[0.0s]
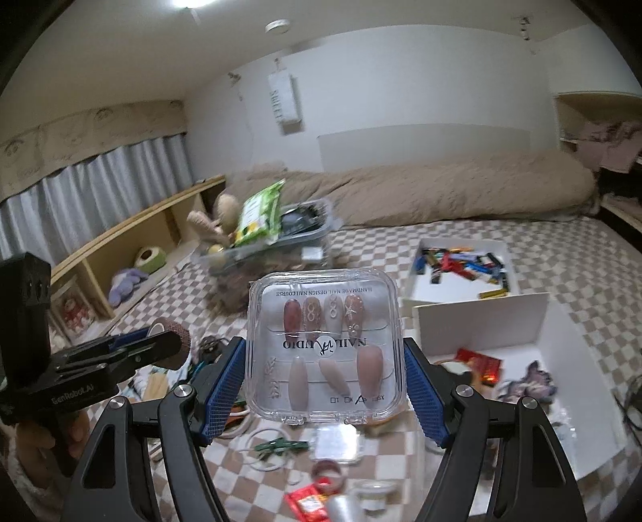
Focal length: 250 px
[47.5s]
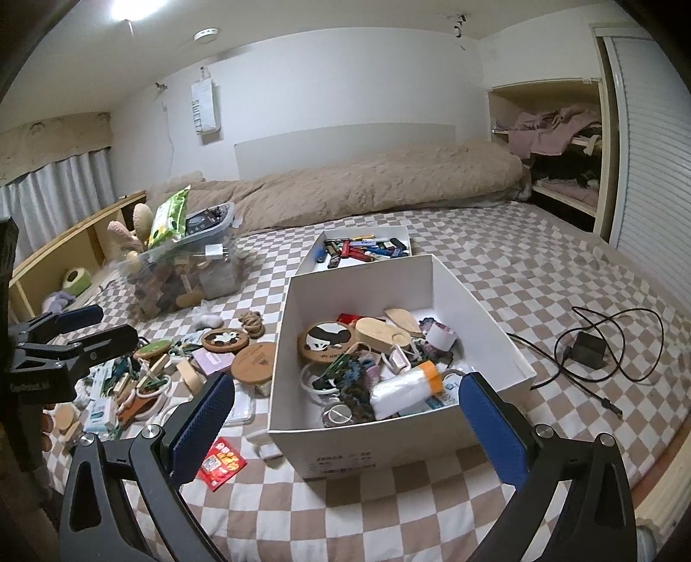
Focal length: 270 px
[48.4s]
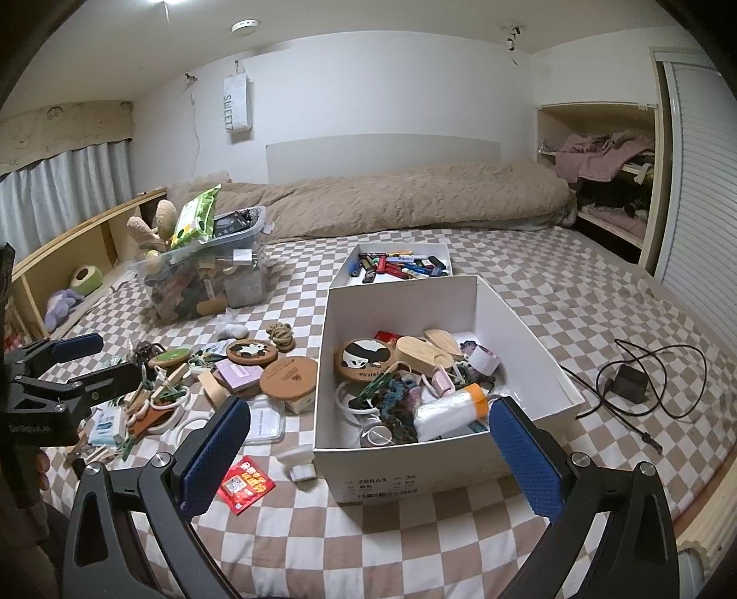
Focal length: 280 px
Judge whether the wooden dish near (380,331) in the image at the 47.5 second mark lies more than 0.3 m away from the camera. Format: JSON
{"value": true}
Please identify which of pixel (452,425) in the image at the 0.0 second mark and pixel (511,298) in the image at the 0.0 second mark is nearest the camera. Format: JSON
{"value": "pixel (452,425) in the image at the 0.0 second mark"}
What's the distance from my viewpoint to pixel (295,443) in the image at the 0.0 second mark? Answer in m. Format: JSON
{"value_m": 0.296}
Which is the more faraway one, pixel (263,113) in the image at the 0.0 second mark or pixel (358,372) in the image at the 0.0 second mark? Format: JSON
{"value": "pixel (263,113) in the image at the 0.0 second mark"}
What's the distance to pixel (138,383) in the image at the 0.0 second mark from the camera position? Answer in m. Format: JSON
{"value_m": 0.394}
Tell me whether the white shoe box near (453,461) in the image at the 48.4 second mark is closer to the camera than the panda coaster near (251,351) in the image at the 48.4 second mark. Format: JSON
{"value": true}
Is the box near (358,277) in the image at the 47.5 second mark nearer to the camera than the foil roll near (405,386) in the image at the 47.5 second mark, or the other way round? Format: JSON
{"value": "foil roll"}
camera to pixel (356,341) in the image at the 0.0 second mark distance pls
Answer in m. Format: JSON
{"value_m": 0.105}
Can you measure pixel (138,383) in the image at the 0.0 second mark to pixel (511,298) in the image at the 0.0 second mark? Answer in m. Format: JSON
{"value_m": 0.740}
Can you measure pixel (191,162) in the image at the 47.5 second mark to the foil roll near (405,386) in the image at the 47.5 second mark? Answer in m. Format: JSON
{"value_m": 1.480}
